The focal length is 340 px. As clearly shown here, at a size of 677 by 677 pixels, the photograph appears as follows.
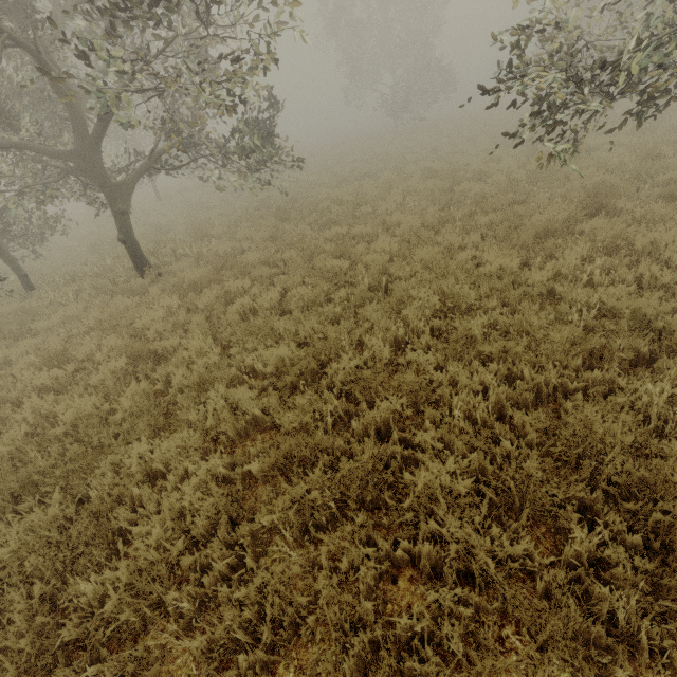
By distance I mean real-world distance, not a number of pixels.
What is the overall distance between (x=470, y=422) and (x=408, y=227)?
6025 millimetres

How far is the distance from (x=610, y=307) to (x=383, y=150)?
2031 centimetres

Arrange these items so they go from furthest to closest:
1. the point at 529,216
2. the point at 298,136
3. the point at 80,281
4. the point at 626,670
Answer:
1. the point at 298,136
2. the point at 80,281
3. the point at 529,216
4. the point at 626,670

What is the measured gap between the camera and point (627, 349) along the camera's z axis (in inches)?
160

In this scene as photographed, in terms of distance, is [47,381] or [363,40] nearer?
[47,381]

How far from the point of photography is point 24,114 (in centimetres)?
780

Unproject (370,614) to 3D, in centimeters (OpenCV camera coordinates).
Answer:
(23, 196, 241)

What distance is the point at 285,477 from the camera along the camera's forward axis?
150 inches

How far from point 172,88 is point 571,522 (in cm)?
814

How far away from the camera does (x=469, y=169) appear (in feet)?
42.0

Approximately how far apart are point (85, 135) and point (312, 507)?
9.97m

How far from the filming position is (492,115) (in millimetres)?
26453

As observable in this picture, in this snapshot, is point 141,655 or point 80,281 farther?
point 80,281

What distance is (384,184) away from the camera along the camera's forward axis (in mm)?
12781

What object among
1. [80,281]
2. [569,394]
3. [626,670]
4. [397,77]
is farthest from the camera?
[397,77]

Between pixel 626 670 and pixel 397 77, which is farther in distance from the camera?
pixel 397 77

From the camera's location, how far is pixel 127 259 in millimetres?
11109

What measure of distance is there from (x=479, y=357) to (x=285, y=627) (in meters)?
3.51

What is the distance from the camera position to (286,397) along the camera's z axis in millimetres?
4535

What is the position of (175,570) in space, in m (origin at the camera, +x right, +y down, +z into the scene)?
(-1.54, 2.19, 3.19)

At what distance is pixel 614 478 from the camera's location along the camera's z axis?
274cm

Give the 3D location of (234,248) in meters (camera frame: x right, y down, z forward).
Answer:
(-3.38, -2.93, 10.98)
